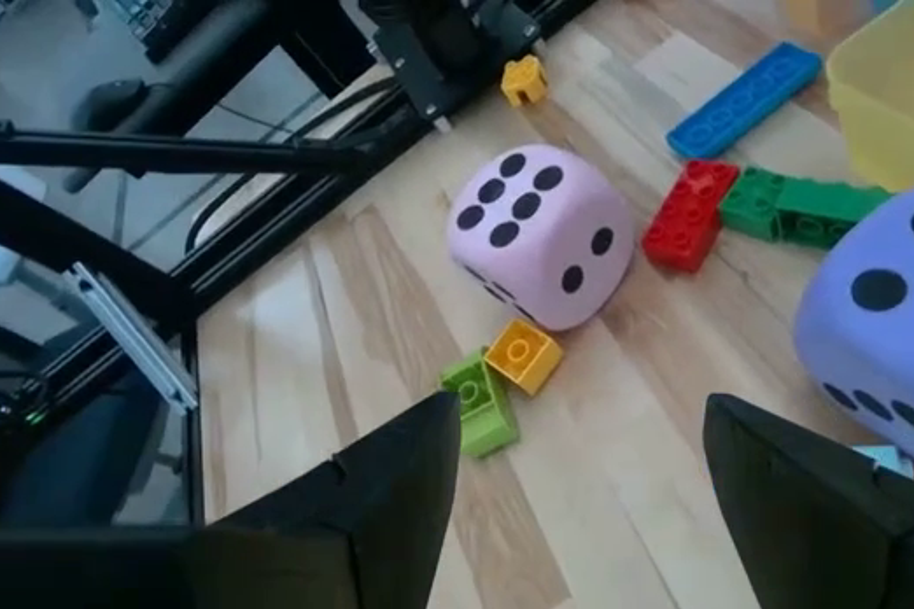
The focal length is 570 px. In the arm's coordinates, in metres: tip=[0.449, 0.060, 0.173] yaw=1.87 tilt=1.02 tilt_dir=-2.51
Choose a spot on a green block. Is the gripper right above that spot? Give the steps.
Green block: pixel (808, 200)
Going straight down, the gripper lands at: (752, 565)
Offset right in the picture ≈ 0.063 m
Offset up in the picture ≈ 0.159 m
Picture right, in the arm's axes = (cos(yaw), sin(yaw)) = (cos(1.87), sin(1.87)) = (-0.295, 0.956)
Picture up, in the arm's axes = (-sin(yaw), cos(yaw)) = (-0.956, -0.295)
Move = offset right · picture right + offset up · picture up = 0.063 · (-0.295, 0.956) + 0.159 · (-0.956, -0.295) = (-0.171, 0.013) m
Goal = tip + move = (0.449, 0.060) + (-0.171, 0.013) = (0.278, 0.073) m
Length of the move = √((-0.171)² + 0.013²) = 0.171 m
Lined up (within 0.02 m)? 0.171 ≥ 0.02, so no
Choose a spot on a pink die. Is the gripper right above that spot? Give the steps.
Pink die: pixel (545, 237)
Going straight down, the gripper lands at: (752, 565)
Offset right in the picture ≈ -0.059 m
Offset up in the picture ≈ 0.147 m
Picture right, in the arm's axes = (cos(yaw), sin(yaw)) = (cos(1.87), sin(1.87)) = (-0.295, 0.956)
Picture up, in the arm's axes = (-sin(yaw), cos(yaw)) = (-0.956, -0.295)
Move = offset right · picture right + offset up · picture up = -0.059 · (-0.295, 0.956) + 0.147 · (-0.956, -0.295) = (-0.123, -0.100) m
Goal = tip + move = (0.449, 0.060) + (-0.123, -0.100) = (0.326, -0.040) m
Length of the move = √((-0.123)² + (-0.100)²) = 0.159 m
Lined up (within 0.02 m)? 0.159 ≥ 0.02, so no
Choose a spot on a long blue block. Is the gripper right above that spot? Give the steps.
Long blue block: pixel (746, 100)
Going straight down, the gripper lands at: (752, 565)
Offset right in the picture ≈ 0.052 m
Offset up in the picture ≈ 0.266 m
Picture right, in the arm's axes = (cos(yaw), sin(yaw)) = (cos(1.87), sin(1.87)) = (-0.295, 0.956)
Picture up, in the arm's axes = (-sin(yaw), cos(yaw)) = (-0.956, -0.295)
Move = offset right · picture right + offset up · picture up = 0.052 · (-0.295, 0.956) + 0.266 · (-0.956, -0.295) = (-0.270, -0.029) m
Goal = tip + move = (0.449, 0.060) + (-0.270, -0.029) = (0.179, 0.031) m
Length of the move = √((-0.270)² + (-0.029)²) = 0.272 m
Lined up (within 0.02 m)? 0.272 ≥ 0.02, so no
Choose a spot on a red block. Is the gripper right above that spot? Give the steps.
Red block: pixel (689, 214)
Going straight down, the gripper lands at: (752, 565)
Offset right in the picture ≈ 0.004 m
Offset up in the picture ≈ 0.181 m
Picture right, in the arm's axes = (cos(yaw), sin(yaw)) = (cos(1.87), sin(1.87)) = (-0.295, 0.956)
Picture up, in the arm's axes = (-sin(yaw), cos(yaw)) = (-0.956, -0.295)
Move = offset right · picture right + offset up · picture up = 0.004 · (-0.295, 0.956) + 0.181 · (-0.956, -0.295) = (-0.174, -0.050) m
Goal = tip + move = (0.449, 0.060) + (-0.174, -0.050) = (0.275, 0.010) m
Length of the move = √((-0.174)² + (-0.050)²) = 0.181 m
Lined up (within 0.02 m)? 0.181 ≥ 0.02, so no
